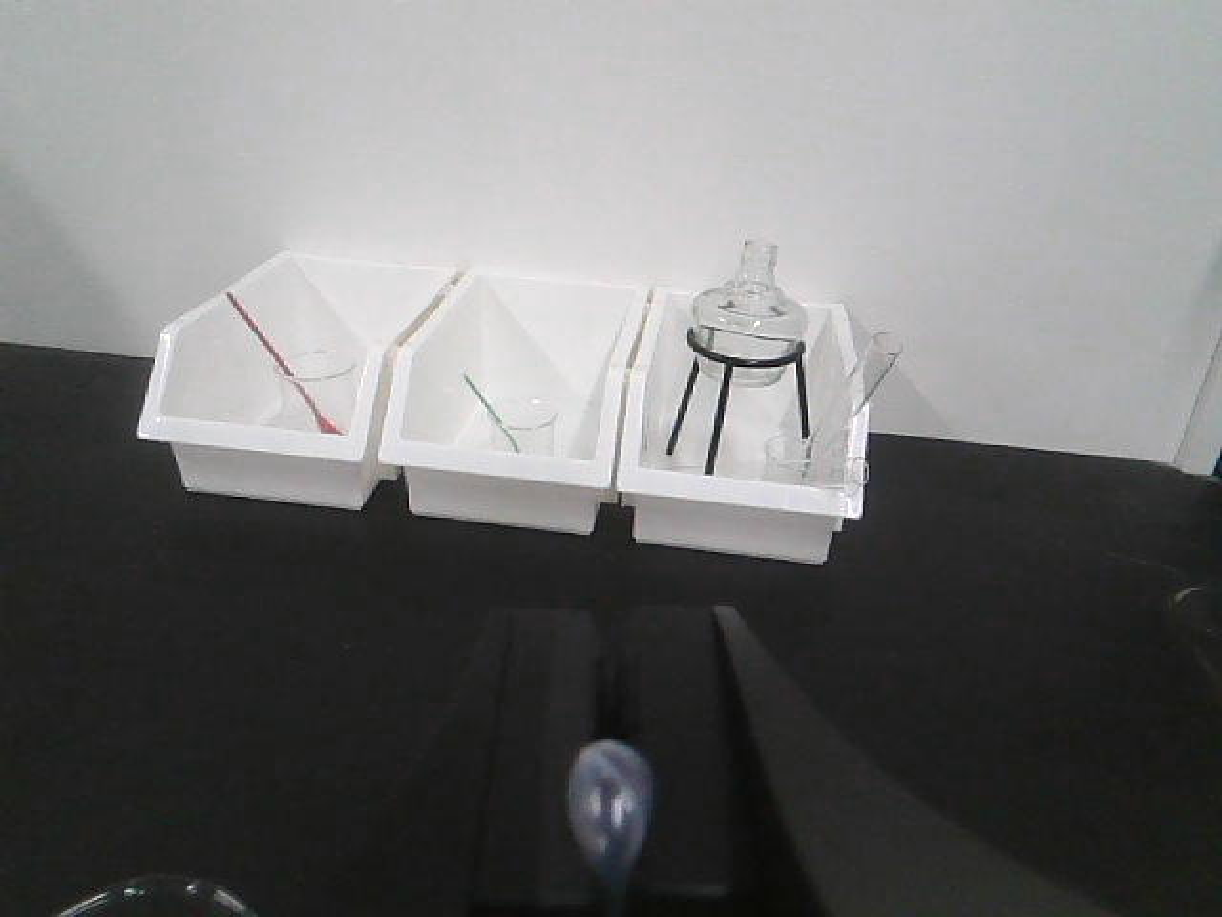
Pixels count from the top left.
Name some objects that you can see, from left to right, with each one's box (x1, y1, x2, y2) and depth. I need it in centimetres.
white plastic bin: [137, 252, 454, 510], 66.5 cm
clear glass beaker: [273, 348, 355, 434], 69.9 cm
white plastic bin: [380, 273, 645, 533], 78.5 cm
white plastic bin: [617, 290, 869, 564], 60.0 cm
glass flask: [691, 241, 808, 388], 61.3 cm

